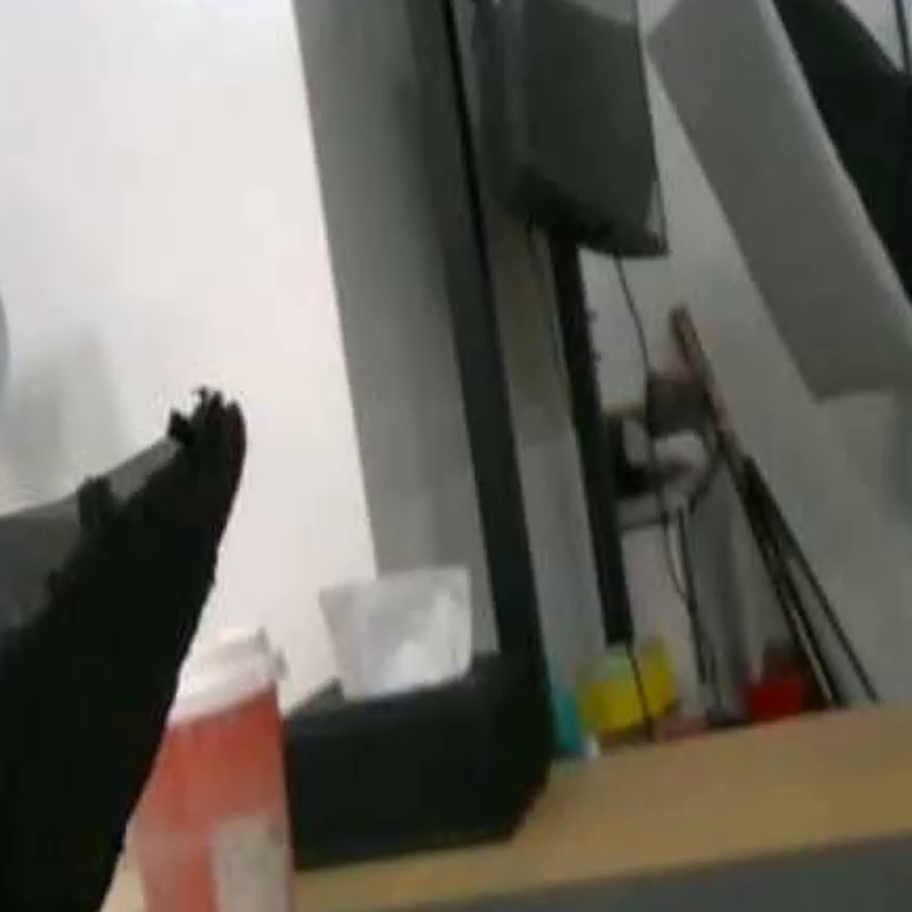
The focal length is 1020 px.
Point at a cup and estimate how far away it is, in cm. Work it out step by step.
Pixel: (213, 847)
Edges: (144, 884), (293, 872)
Span in pixels = sqrt((293 - 144)^2 + (884 - 872)^2) = 149 px
Physical span ≈ 6.7 cm
Depth = focal length * physical span / span in pixels = 1020 * 6.7 / 149 = 45.9 cm
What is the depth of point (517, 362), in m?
1.367
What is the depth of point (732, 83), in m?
1.901
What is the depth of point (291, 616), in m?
1.014
